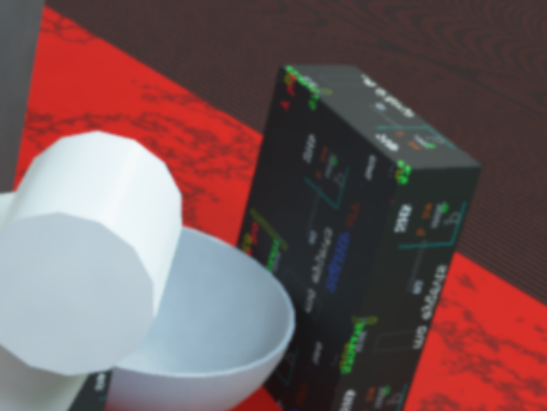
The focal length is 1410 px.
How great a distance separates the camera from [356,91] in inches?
37.48

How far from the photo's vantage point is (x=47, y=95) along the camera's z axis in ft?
4.490

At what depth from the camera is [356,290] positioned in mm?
900

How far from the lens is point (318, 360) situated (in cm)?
94.1
